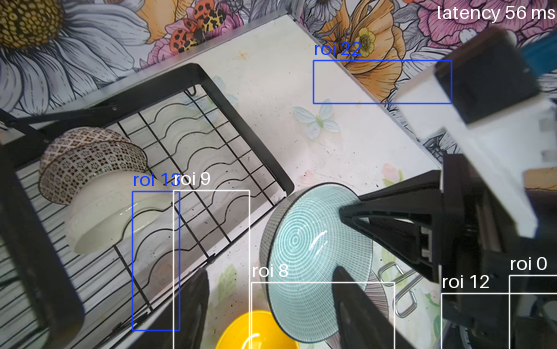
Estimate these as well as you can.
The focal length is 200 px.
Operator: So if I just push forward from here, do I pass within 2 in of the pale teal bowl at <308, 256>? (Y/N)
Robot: N
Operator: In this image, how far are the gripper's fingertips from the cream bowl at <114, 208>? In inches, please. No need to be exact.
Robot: 8 in
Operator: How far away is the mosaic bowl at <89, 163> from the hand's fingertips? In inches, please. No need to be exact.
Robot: 11 in
